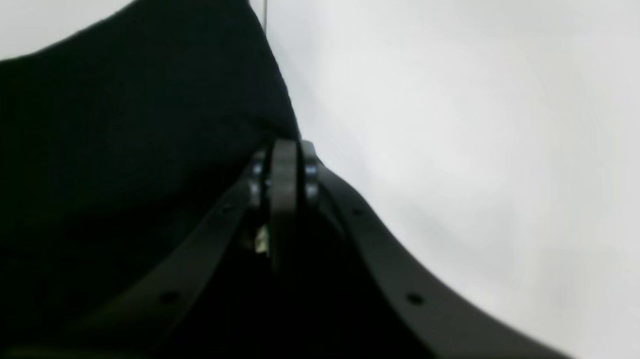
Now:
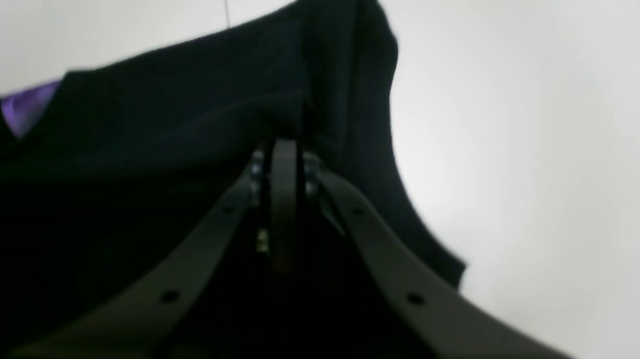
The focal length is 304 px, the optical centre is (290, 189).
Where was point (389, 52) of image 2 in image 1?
out of view
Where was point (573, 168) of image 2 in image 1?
out of view
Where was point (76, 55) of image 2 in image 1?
out of view
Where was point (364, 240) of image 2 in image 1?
on the gripper
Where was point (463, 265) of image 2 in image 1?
out of view
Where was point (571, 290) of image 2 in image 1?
out of view
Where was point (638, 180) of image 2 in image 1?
out of view
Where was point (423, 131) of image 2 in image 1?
out of view
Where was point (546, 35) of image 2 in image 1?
out of view
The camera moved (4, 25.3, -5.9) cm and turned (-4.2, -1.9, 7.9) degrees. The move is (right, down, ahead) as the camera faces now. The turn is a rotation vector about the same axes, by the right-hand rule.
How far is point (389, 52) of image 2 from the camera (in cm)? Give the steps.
Same point in image 1: out of view, so can't triangulate
Depth by eye ≈ 17.0 cm
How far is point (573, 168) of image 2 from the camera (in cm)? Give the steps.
Same point in image 1: out of view, so can't triangulate
Depth by eye ≈ 16.1 cm
